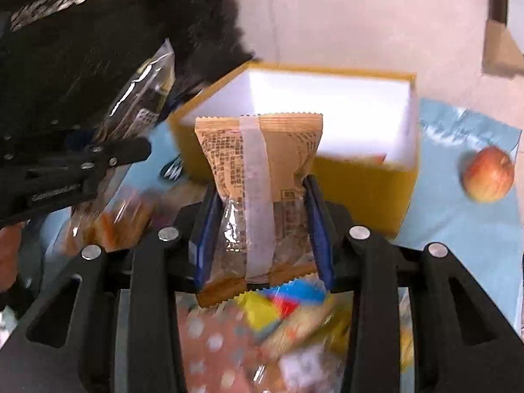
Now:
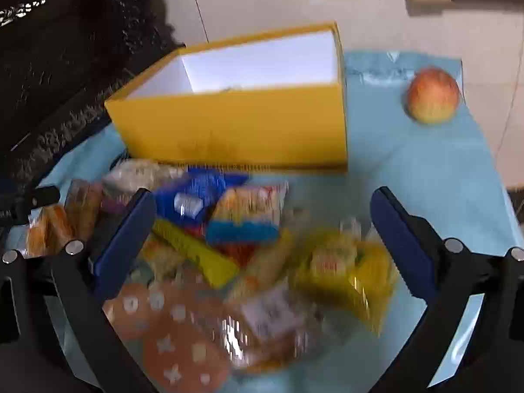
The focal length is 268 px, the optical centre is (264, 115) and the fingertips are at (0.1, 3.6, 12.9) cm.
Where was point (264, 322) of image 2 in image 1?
[296, 374]
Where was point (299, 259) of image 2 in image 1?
[337, 323]
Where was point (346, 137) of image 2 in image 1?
[404, 213]
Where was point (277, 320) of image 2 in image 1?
[307, 374]
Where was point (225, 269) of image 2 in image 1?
[267, 315]
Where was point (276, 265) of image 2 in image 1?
[315, 325]
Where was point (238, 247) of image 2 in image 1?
[284, 298]
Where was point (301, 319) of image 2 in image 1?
[326, 375]
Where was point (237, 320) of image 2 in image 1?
[271, 366]
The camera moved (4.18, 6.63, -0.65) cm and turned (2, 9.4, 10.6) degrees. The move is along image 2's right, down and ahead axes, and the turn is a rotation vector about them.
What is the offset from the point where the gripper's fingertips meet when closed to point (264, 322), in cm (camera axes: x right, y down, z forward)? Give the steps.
In image 1: (296, 374)
Lens distortion: too large to triangulate
Depth ≈ 14.1 cm
Right of the camera ≈ 0.0 cm
Down from the camera ≈ 13.9 cm
From the fingertips = (right, down, depth) - fingertips = (0.0, 13.9, 14.1) - (0.1, 3.6, 12.9) = (-0.1, 10.3, 1.2) cm
If I closed now, would that point be between the fingertips? no
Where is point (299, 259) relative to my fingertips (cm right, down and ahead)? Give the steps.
In image 1: (337, 323)
Lens distortion: too large to triangulate
Depth ≈ 19.6 cm
Right of the camera ≈ 2.8 cm
Down from the camera ≈ 11.9 cm
From the fingertips = (right, down, depth) - fingertips = (2.8, 11.9, 19.6) - (0.1, 3.6, 12.9) = (2.7, 8.3, 6.7) cm
If I closed now, would that point be between the fingertips? no
